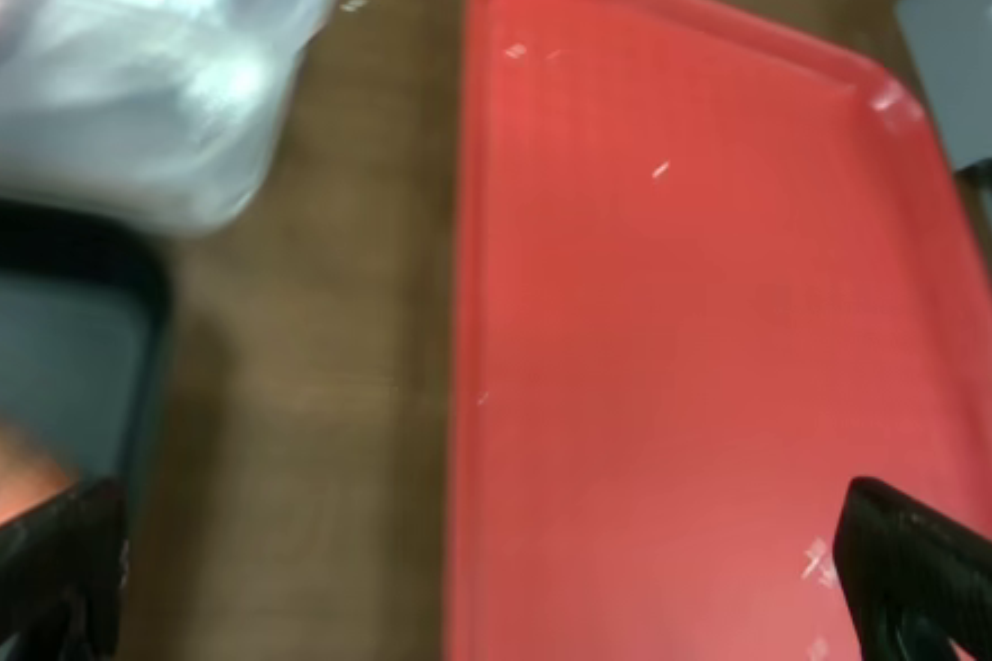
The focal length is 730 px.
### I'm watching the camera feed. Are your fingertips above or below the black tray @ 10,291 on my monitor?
below

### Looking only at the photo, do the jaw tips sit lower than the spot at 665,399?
yes

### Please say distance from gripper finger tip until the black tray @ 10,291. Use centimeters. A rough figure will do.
about 20 cm

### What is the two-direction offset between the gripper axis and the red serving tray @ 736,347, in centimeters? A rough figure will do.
right 11 cm, down 10 cm

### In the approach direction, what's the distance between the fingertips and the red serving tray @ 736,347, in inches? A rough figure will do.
about 8 in

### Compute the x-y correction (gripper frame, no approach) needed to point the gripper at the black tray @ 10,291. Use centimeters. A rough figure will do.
left 15 cm, down 4 cm

